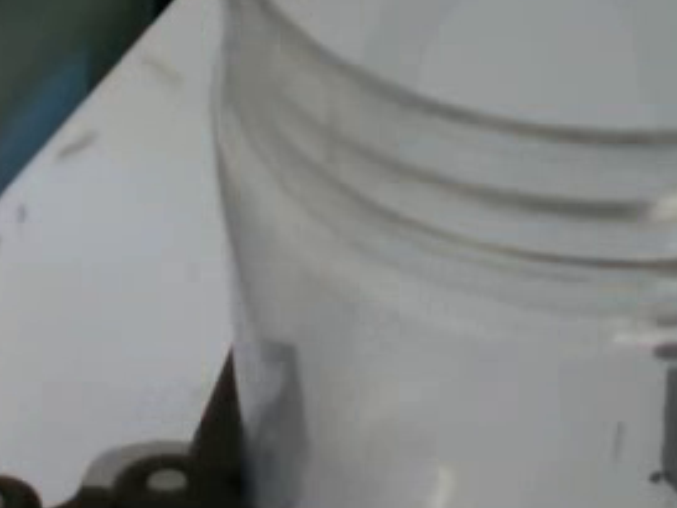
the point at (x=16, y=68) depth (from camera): 92.5 cm
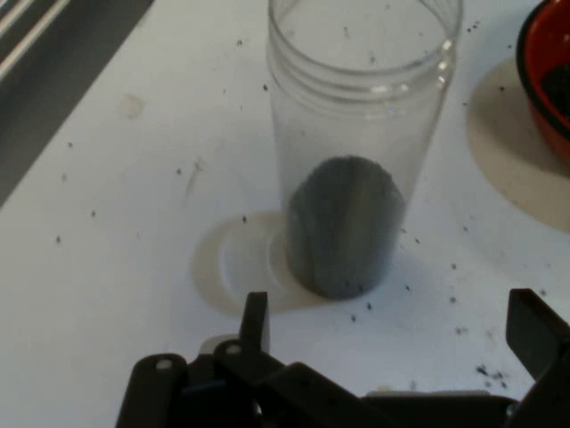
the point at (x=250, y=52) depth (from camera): 41.3 cm
